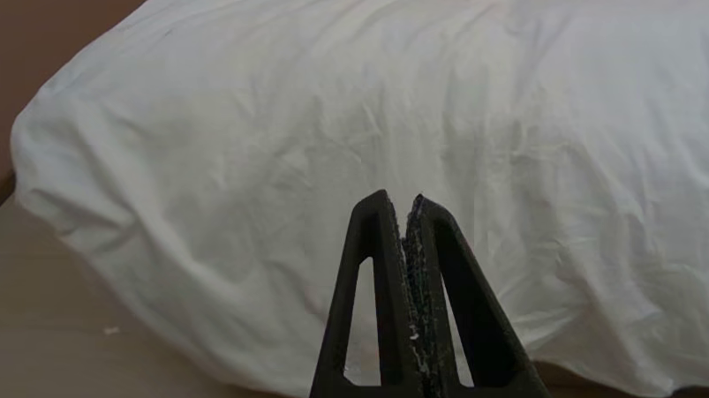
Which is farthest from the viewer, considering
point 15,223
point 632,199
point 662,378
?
point 15,223

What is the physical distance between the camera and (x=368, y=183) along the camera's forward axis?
0.629m

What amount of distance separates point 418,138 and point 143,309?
392mm

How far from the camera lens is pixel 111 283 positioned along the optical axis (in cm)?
69.0

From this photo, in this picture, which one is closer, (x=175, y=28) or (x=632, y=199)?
(x=632, y=199)

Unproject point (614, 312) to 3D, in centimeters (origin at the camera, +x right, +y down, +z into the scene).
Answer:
(28.2, 12.4, 60.9)

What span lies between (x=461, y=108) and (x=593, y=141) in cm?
13.9

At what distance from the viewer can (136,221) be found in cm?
65.0

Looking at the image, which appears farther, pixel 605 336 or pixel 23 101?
pixel 23 101

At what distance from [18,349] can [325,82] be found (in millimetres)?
829

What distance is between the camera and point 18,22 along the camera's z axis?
1490 millimetres

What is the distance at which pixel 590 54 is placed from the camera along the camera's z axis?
24.61 inches

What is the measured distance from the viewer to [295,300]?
69.4cm

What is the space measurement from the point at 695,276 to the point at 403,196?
0.318 m

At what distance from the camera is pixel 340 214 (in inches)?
24.89

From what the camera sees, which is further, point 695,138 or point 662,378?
point 662,378

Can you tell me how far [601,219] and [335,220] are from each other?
0.282 m

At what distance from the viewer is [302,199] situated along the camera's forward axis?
25.55 inches

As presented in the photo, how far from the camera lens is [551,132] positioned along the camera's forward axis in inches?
23.34

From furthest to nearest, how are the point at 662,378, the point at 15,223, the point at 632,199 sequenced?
the point at 15,223 → the point at 662,378 → the point at 632,199

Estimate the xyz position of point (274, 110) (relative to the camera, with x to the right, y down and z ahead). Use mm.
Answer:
(-89, -96, 641)

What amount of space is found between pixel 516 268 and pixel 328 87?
0.285m

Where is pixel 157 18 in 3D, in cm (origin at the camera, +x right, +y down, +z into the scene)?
(-24.5, -22.4, 73.2)
